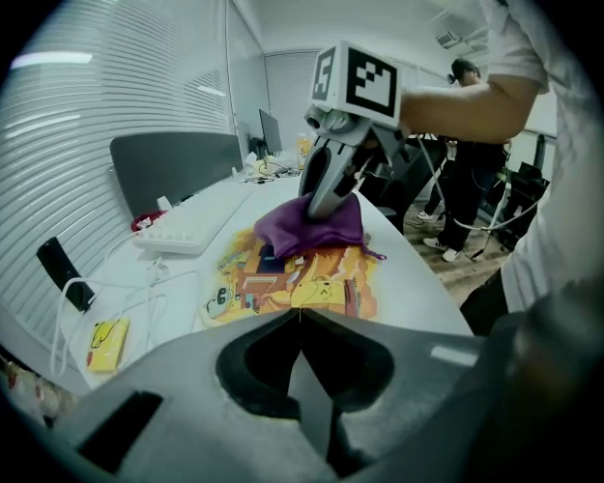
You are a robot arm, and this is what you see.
**Question:** Point 220,286 is it farther from camera than the cloth at 313,225? (yes/no)
**Answer:** No

**Question:** So which is further, point 224,170 or point 312,192?
**Answer:** Point 224,170

**Question:** how much farther is point 350,214 compared to point 395,149
No need to be exact.
**Answer:** 74 mm

**Question:** closer one? point 377,219 / point 301,122
**Answer:** Point 377,219

**Question:** Estimate the true distance between the cloth at 313,225 and point 377,219. No need to be exact.
**Answer:** 136 mm

**Question:** Distance of point 220,286 relative to point 350,214? No need to be exact.
**Answer:** 182 mm

